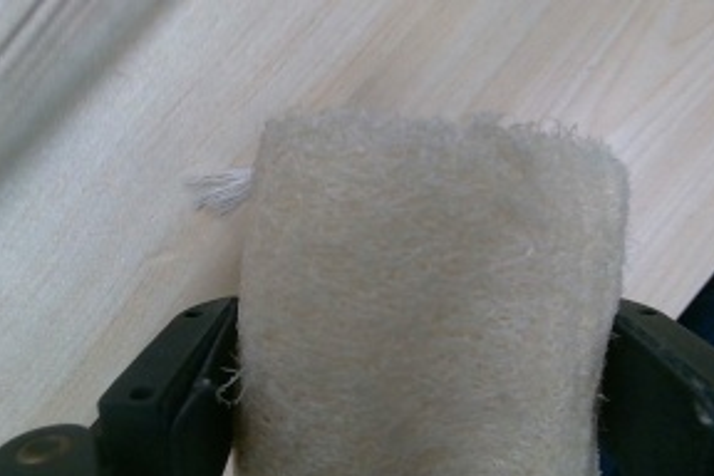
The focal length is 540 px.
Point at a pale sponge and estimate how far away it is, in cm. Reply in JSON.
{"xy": [437, 239], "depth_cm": 7.2}
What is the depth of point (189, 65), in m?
0.13
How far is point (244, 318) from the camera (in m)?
0.08
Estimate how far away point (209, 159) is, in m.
0.13
